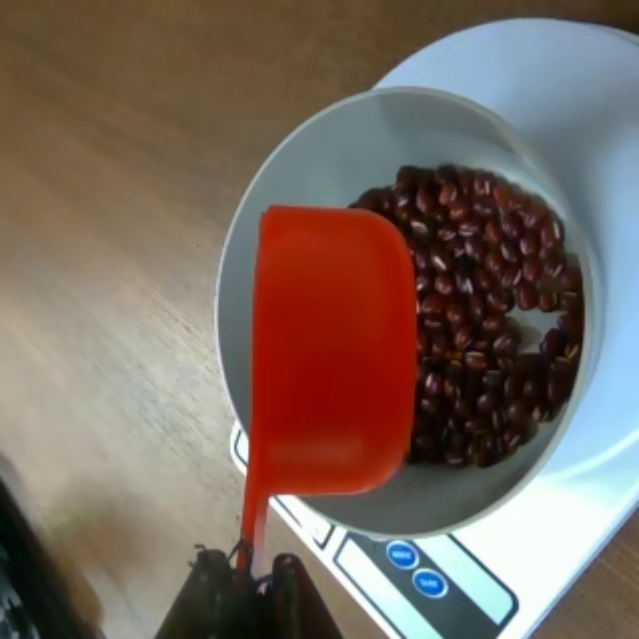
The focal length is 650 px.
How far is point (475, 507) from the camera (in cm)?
16.1
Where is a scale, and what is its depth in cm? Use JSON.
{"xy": [637, 131], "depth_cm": 16.8}
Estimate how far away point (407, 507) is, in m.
0.184
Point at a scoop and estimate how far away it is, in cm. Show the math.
Pixel: (335, 299)
Opposite edges: (252, 387), (412, 396)
Span in the image = √((412 - 252)² + (396 - 387)²) = 160 px
Physical span ≈ 2.5 cm
Depth = focal length · physical span / span in the image = 650 · 2.5 / 160 = 10.2 cm
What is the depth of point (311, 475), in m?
0.101
